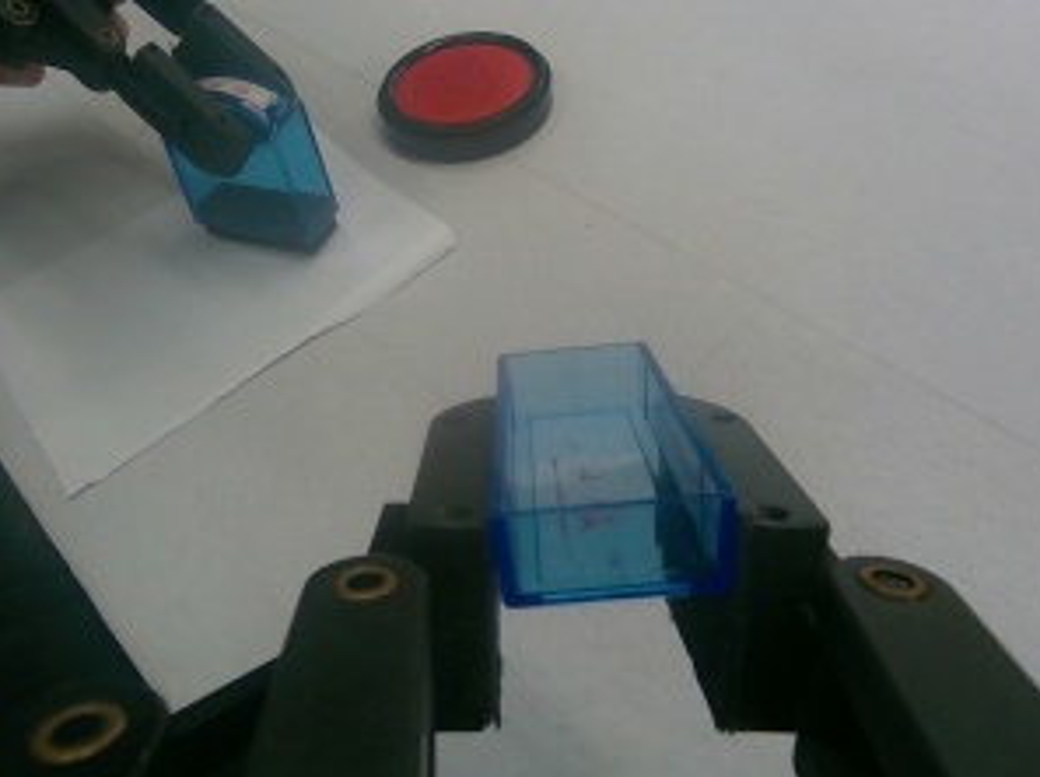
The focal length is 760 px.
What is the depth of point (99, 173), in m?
0.315
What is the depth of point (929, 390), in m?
0.209
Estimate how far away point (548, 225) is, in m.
0.264
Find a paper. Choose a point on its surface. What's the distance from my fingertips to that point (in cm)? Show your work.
Where the fingertips would meet: pixel (573, 463), depth: about 11.2 cm
Paper: pixel (145, 323), depth: about 26.2 cm
Ahead = object depth - fingertip depth = 26.2 - 11.2 = 15.0 cm
Right of the fingertips: about -13.6 cm
Down from the fingertips: about -3.9 cm
Distance = sqrt(ahead^2 + right^2 + down^2) = sqrt(15.0^2 + (-13.6)^2 + (-3.9)^2) = 20.6 cm
